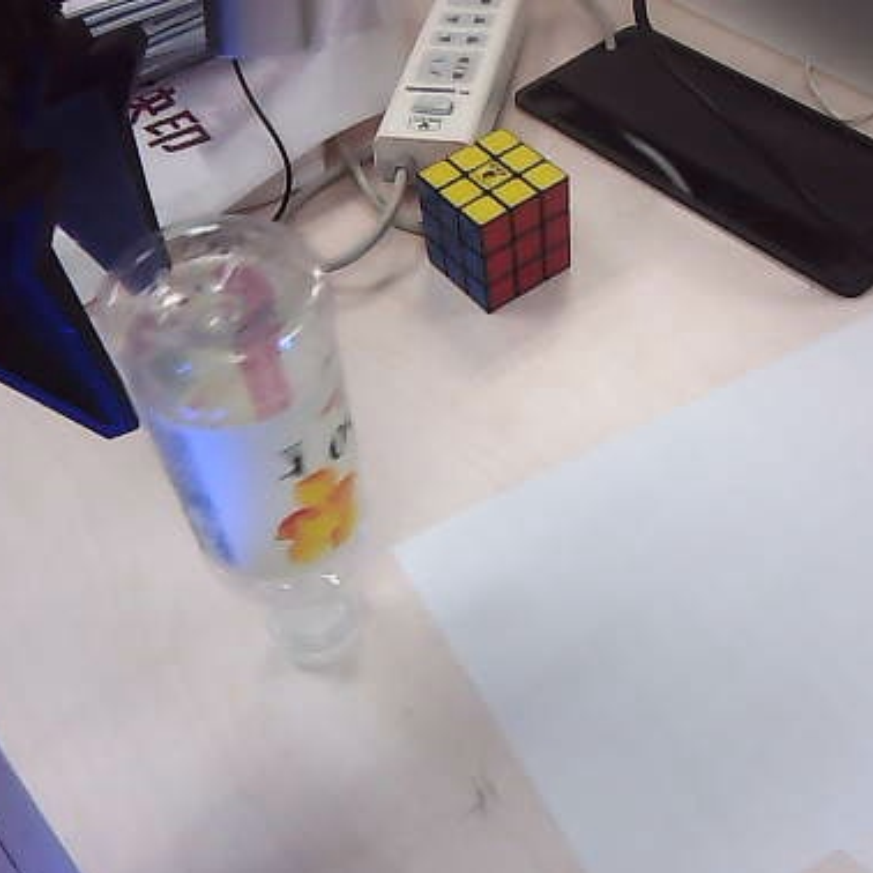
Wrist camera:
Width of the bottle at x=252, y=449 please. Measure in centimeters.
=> about 6 cm
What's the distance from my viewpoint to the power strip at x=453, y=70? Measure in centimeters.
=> about 63 cm
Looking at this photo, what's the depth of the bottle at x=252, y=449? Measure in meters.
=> about 0.31 m
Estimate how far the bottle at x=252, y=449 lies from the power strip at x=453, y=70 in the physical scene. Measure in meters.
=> about 0.41 m
